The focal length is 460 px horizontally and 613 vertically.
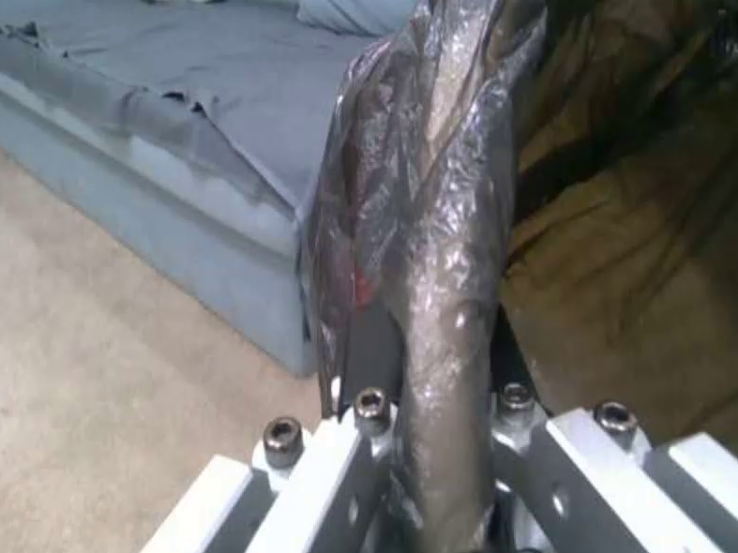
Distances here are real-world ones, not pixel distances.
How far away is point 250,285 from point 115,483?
0.836 feet

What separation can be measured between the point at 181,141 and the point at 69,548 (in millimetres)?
405

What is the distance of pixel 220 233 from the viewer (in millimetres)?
676

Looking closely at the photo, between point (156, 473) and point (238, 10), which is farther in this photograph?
point (238, 10)

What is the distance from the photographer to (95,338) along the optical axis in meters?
0.764

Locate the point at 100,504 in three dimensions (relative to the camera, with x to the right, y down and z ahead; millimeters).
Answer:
(-323, 206, 551)

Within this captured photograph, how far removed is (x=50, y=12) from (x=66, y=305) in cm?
65.5

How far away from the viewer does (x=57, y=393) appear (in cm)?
67.4

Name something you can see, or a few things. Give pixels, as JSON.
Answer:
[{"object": "dark bag liner", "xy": [436, 246]}]

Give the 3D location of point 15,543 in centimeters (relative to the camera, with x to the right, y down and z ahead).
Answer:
(-39.7, 22.5, 51.5)

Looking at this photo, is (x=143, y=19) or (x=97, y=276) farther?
(x=143, y=19)

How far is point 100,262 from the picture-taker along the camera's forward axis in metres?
0.923

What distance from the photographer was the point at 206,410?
660mm

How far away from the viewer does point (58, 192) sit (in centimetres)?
110.4

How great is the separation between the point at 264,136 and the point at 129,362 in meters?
0.359

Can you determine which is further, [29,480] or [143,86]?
[143,86]

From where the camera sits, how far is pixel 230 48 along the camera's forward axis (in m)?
0.958

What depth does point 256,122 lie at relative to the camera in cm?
64.8
